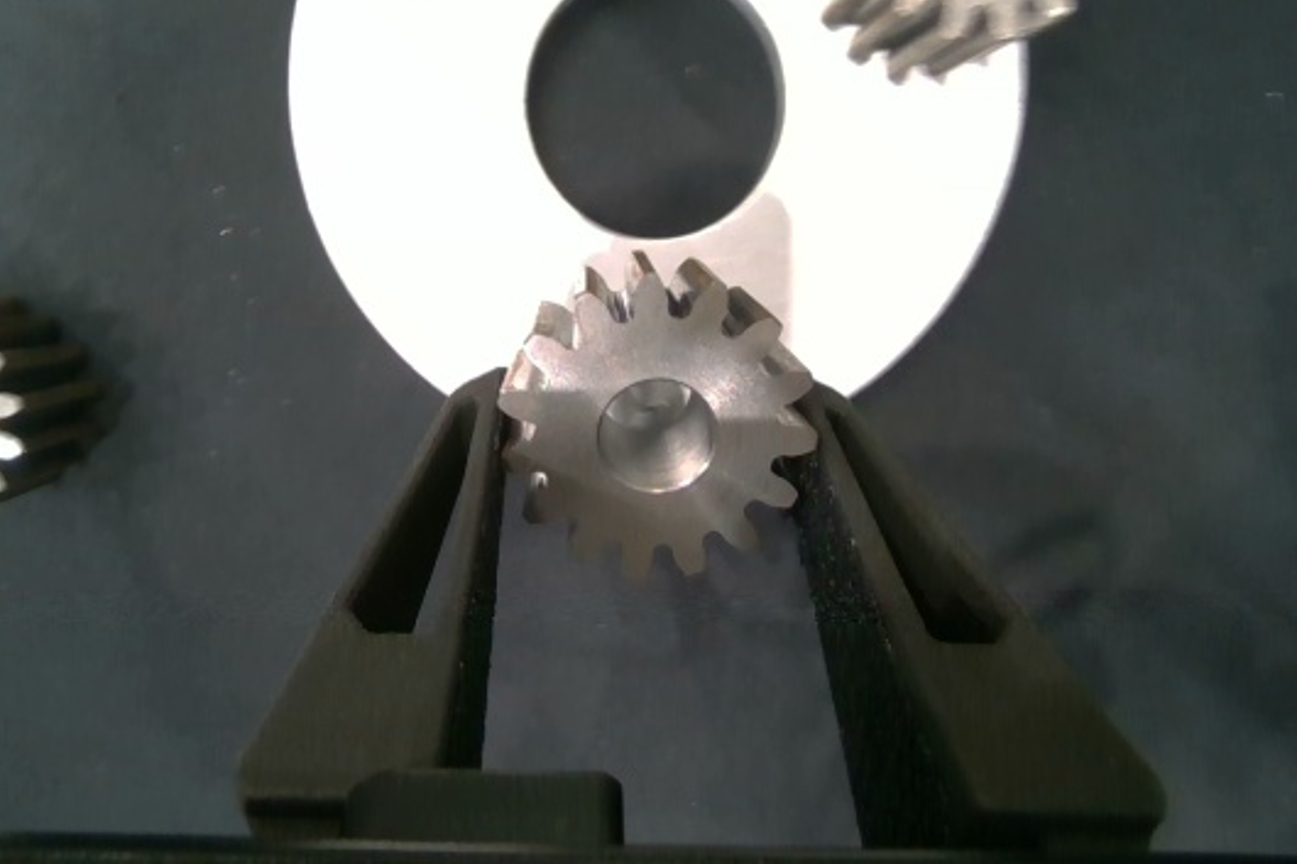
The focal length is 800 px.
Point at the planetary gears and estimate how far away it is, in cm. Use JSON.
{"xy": [657, 444], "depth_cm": 11.1}
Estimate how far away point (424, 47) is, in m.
0.15
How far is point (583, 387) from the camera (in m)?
0.10
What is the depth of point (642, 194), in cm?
15.9
